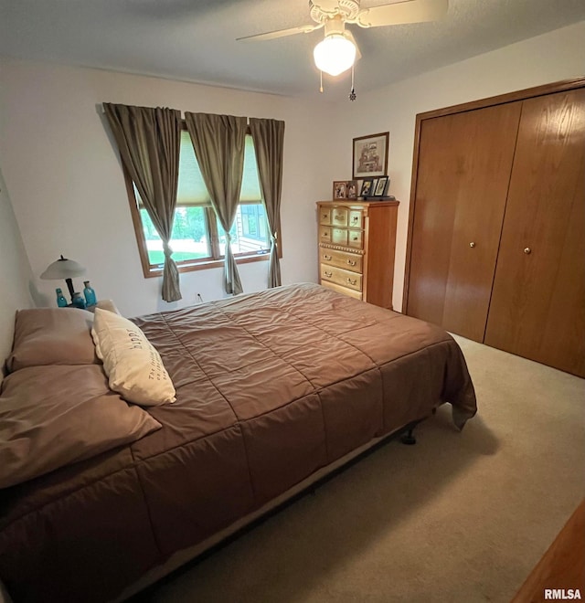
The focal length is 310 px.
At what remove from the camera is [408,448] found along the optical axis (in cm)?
185

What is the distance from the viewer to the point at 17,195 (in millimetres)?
2562

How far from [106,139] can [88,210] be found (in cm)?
66

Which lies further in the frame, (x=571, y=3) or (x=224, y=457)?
(x=571, y=3)

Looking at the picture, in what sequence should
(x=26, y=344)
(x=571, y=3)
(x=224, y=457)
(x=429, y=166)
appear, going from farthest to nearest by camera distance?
(x=429, y=166)
(x=571, y=3)
(x=26, y=344)
(x=224, y=457)

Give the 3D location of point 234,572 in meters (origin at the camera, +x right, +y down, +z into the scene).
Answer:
(-0.24, 1.12, 1.28)

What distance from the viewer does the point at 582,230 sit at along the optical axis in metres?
2.23

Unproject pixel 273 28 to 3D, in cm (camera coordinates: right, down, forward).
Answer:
(-12, -181, 204)

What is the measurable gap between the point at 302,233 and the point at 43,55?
2.87 m

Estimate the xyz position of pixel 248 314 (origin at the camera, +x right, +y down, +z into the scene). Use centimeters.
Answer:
(-32, 10, 223)

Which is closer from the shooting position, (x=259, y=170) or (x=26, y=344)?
(x=26, y=344)

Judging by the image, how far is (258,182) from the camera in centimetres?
366

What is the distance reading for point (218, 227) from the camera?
356cm

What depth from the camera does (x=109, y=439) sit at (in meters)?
0.98

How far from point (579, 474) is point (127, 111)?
162 inches

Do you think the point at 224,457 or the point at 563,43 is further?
the point at 563,43

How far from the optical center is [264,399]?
1.29m

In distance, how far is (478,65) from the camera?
8.42 feet

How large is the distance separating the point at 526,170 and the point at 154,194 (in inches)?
128

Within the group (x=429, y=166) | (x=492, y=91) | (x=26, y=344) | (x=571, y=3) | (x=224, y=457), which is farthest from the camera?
(x=429, y=166)

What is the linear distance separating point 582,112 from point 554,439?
2178 millimetres

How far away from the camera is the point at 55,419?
0.95 meters

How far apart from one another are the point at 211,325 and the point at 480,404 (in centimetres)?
197
